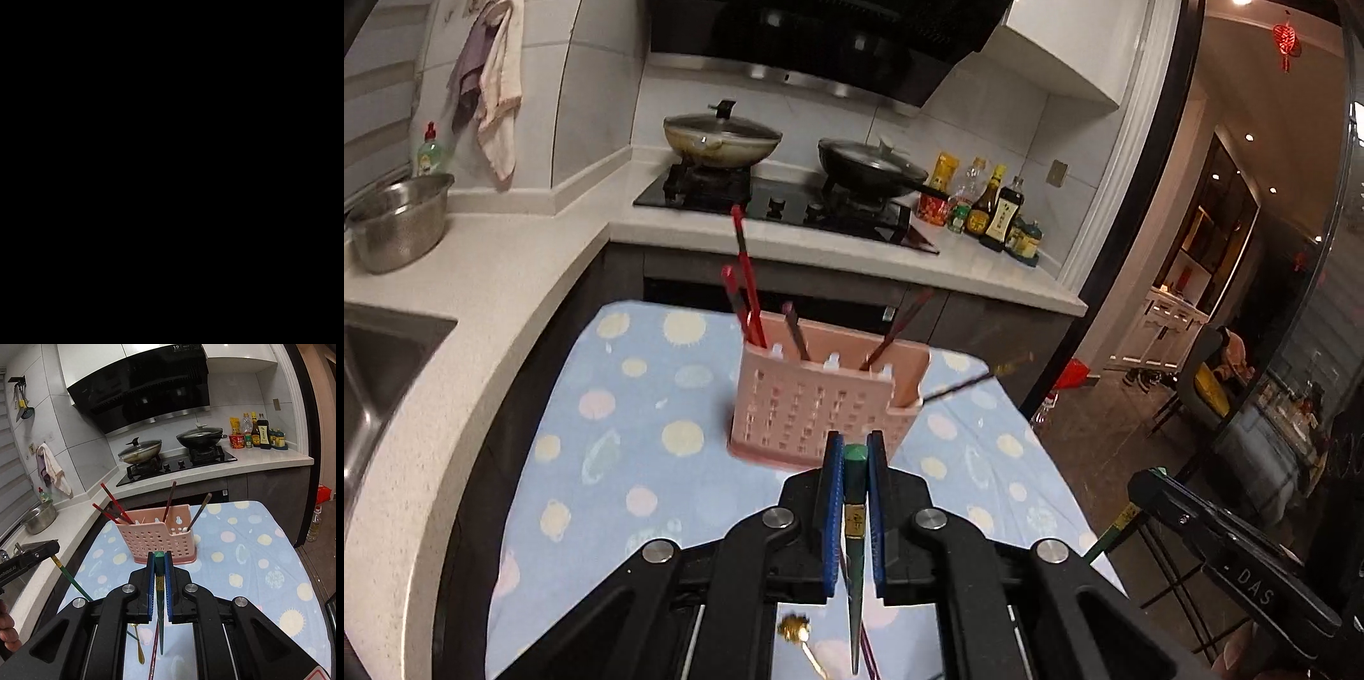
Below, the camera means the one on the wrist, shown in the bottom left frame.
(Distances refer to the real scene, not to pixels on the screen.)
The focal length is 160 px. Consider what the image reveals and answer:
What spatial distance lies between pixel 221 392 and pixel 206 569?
133.6 cm

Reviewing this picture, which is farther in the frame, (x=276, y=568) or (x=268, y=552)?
(x=268, y=552)

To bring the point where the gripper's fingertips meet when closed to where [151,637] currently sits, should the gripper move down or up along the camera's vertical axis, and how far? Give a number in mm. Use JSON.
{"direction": "down", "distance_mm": 216}

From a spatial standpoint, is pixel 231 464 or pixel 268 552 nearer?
pixel 268 552

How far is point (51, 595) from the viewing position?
0.373 metres

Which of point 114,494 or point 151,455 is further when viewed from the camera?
point 151,455

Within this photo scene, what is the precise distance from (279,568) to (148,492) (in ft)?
2.391

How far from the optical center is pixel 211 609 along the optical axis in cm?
6.3

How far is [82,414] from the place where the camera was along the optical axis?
0.896 metres

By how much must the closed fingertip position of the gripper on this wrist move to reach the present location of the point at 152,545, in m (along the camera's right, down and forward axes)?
(-0.034, 0.042, 0.270)

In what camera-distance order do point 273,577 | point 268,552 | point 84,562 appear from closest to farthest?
1. point 273,577
2. point 268,552
3. point 84,562

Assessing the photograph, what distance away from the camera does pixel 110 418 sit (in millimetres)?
1042

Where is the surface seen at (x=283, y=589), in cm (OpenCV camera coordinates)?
(26.3, 17.1, 25.9)

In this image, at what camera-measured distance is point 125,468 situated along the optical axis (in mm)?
1390

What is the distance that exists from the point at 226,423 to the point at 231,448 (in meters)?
0.242

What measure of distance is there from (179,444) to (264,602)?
1271 mm

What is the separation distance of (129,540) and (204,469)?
1.921 ft

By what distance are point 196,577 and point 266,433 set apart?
1.080 meters

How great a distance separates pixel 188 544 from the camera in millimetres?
384

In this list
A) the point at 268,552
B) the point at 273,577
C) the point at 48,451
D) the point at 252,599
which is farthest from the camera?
the point at 48,451

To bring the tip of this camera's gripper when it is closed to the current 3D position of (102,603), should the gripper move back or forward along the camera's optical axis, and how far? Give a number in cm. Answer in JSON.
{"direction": "back", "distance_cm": 6.4}

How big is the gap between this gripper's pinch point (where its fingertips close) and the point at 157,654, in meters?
0.251

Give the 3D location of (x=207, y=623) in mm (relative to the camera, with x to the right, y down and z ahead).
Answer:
(17, 47, 54)

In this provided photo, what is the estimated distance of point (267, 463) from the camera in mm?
725

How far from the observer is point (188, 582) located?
8.9 centimetres

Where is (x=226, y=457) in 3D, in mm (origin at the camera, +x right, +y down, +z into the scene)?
(364, -340, 906)

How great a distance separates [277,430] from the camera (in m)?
0.868
